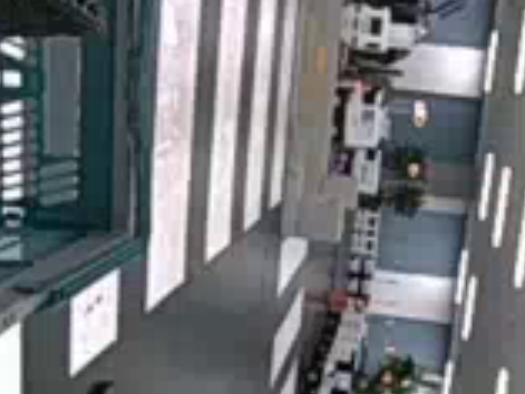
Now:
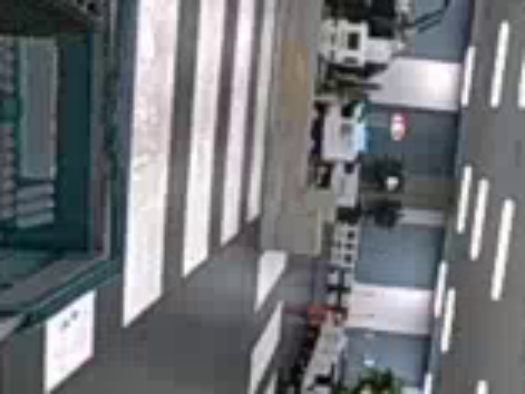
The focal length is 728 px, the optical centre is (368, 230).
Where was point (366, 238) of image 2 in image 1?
[387, 225]
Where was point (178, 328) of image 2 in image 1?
[201, 314]
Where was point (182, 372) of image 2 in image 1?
[205, 357]
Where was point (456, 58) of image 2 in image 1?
[479, 44]
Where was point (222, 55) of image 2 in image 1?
[244, 41]
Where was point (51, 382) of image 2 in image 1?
[75, 364]
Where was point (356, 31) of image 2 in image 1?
[378, 16]
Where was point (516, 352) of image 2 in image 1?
out of view
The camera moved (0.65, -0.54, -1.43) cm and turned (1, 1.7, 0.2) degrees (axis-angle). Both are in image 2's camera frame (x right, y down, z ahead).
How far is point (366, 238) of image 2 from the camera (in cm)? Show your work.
In image 1: (387, 225)
Lens distortion: small
Without the rotation = (387, 225) rotated by (-1, -1.7, -0.2) degrees = (365, 238)
Parallax in x = 365 - 366 = -1 px, too small to triangulate
Depth: about 1361.9 cm
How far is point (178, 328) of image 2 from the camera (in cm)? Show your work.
In image 1: (201, 314)
Lens distortion: small
Without the rotation = (201, 314) rotated by (-1, -1.7, -0.2) degrees = (178, 328)
Parallax in x = 178 - 178 = 0 px, too small to triangulate
Depth: about 418.7 cm
